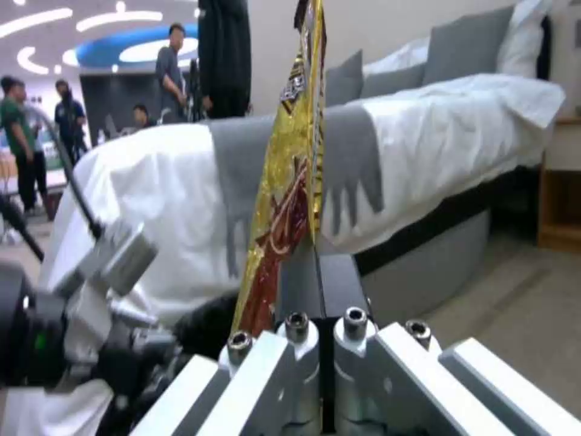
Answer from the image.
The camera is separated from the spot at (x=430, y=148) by 891 mm.
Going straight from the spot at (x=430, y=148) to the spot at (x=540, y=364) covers 518 mm.
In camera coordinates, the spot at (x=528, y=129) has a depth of 1164 mm.
